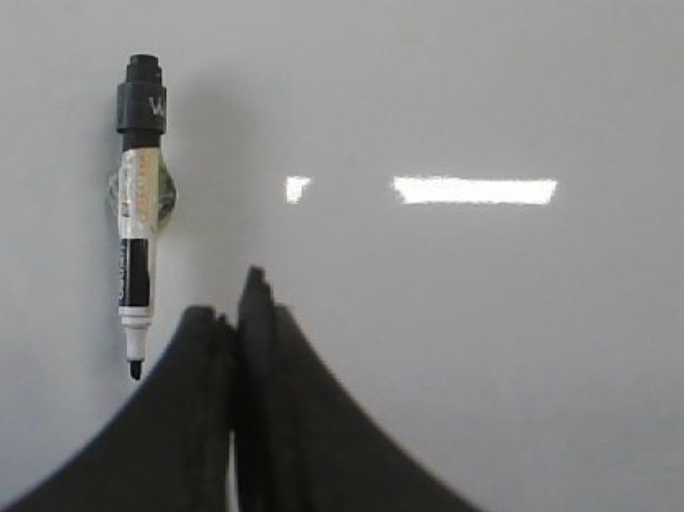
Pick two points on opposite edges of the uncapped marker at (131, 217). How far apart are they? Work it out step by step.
True size: about 1.7 cm
Edges: (117, 217), (159, 217)
Apparent size = 159 - 117 = 42 px
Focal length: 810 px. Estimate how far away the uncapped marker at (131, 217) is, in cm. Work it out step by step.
Distance = focal length * true size / apparent size = 810 * 1.7 / 42 = 32.8 cm
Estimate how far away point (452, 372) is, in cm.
36.2
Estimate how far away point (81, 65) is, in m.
0.375
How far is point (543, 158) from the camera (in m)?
0.372
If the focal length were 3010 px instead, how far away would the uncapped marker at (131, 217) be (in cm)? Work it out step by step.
Distance = focal length * true size / apparent size = 3010 * 1.7 / 42 = 121.8 cm
